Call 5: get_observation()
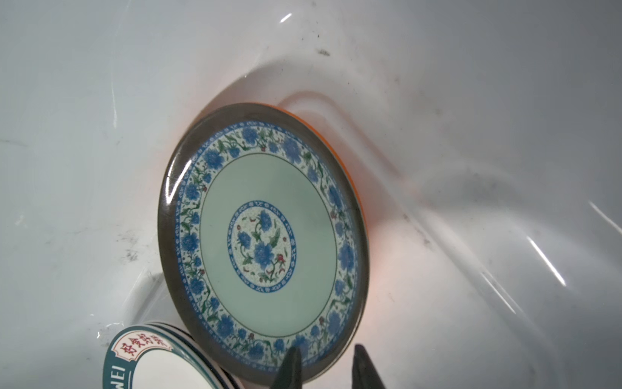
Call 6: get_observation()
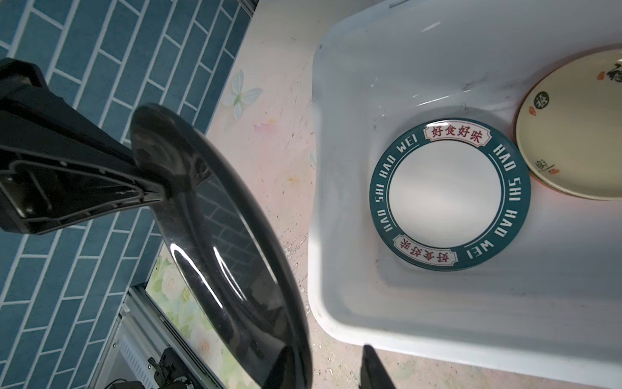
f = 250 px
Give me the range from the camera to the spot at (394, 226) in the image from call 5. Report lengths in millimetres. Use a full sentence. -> The spot at (394, 226) in the image from call 5 has a depth from the camera of 127 millimeters.
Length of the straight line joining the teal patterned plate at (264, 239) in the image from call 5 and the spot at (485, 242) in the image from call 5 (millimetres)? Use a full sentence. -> The estimated distance from the spot at (485, 242) in the image from call 5 to the teal patterned plate at (264, 239) in the image from call 5 is 108 millimeters.
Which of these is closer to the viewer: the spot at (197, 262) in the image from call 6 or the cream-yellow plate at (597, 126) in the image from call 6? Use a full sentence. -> Weighing the spot at (197, 262) in the image from call 6 against the cream-yellow plate at (597, 126) in the image from call 6 for camera distance, the nearer is the spot at (197, 262) in the image from call 6.
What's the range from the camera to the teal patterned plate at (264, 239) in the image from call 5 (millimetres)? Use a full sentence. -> In camera coordinates, the teal patterned plate at (264, 239) in the image from call 5 has a depth of 142 millimeters.
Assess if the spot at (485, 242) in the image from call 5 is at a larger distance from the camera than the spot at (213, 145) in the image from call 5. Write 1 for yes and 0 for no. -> 0
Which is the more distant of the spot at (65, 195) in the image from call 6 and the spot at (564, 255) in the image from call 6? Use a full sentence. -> Between the spot at (564, 255) in the image from call 6 and the spot at (65, 195) in the image from call 6, the one that lies farther from the camera is the spot at (564, 255) in the image from call 6.
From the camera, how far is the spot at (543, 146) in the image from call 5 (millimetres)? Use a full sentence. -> The picture puts the spot at (543, 146) in the image from call 5 at a depth of 93 millimeters.
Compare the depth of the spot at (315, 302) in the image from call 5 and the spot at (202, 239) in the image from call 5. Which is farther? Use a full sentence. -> Comparing the spot at (202, 239) in the image from call 5 and the spot at (315, 302) in the image from call 5, the more distant object is the spot at (202, 239) in the image from call 5.
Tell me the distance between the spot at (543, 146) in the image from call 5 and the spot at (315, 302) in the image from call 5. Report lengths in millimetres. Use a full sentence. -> In the real scene, the spot at (543, 146) in the image from call 5 and the spot at (315, 302) in the image from call 5 are separated by 114 millimeters, point to point.
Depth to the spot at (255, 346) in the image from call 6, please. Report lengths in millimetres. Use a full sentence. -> Looking through the camera, the spot at (255, 346) in the image from call 6 is about 136 millimeters away.
